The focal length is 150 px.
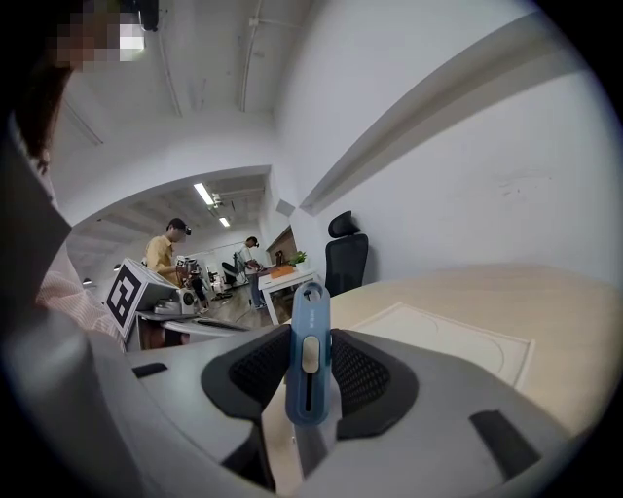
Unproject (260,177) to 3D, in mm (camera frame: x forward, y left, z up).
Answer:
(3326, 1252, 1832)

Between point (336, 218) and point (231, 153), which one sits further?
point (231, 153)

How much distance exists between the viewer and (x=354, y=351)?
0.072 metres

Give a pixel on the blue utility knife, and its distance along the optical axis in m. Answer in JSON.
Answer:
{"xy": [309, 359], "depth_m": 0.092}

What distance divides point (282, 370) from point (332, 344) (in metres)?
0.041

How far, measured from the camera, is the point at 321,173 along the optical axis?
103.6 centimetres

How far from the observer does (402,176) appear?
0.630 m

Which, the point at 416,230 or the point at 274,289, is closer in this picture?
the point at 416,230

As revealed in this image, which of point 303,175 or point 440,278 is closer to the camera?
point 440,278

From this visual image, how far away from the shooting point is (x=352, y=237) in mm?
1045

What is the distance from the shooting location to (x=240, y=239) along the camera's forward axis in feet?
17.877

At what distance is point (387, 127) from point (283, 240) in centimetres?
329.0

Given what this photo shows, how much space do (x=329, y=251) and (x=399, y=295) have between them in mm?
876

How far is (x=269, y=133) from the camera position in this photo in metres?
1.625

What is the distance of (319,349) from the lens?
9.6 cm

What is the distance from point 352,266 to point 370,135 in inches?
32.59

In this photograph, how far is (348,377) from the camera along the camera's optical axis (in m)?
0.071

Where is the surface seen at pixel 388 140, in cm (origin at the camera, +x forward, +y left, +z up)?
(61.3, -41.9, 58.8)
